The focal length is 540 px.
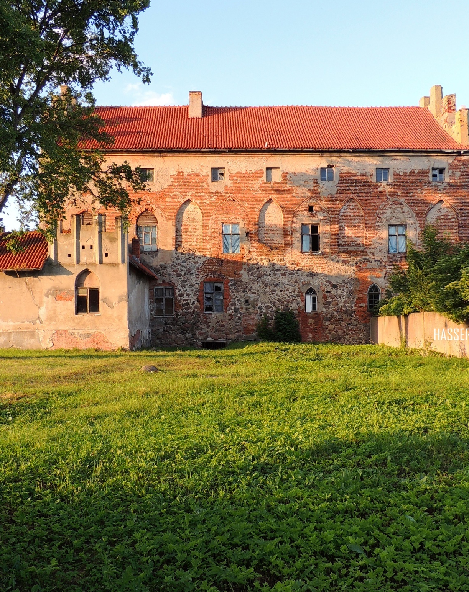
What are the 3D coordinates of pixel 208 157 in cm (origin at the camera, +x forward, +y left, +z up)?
(2834, 139, 734)

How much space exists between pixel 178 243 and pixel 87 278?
7.82 m

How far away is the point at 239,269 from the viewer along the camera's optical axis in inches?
1121

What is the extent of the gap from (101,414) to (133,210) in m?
20.7

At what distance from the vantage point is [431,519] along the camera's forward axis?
16.6 feet

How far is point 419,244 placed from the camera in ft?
93.9

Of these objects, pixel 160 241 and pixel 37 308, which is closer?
pixel 37 308

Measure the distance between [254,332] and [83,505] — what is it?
2300cm

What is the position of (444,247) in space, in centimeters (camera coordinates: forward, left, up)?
(2043, -784, 185)

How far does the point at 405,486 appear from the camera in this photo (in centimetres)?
581

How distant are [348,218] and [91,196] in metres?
13.4

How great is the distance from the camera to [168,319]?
92.0ft

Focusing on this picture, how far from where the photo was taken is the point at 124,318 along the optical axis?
2153cm

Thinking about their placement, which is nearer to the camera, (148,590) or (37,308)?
(148,590)

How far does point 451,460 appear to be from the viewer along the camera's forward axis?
259 inches

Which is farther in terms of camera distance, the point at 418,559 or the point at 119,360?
the point at 119,360

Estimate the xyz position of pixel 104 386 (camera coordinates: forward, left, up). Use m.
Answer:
(11.54, 2.78, -1.93)

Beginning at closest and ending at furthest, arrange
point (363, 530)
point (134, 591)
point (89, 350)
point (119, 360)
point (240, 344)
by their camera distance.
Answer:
point (134, 591) < point (363, 530) < point (119, 360) < point (89, 350) < point (240, 344)

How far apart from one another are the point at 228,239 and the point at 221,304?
3493 mm

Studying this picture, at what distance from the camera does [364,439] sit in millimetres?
7330

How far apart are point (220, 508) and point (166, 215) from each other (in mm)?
24189

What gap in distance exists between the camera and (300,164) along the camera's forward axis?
28670 millimetres

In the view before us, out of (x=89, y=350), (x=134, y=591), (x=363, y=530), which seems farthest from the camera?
(x=89, y=350)
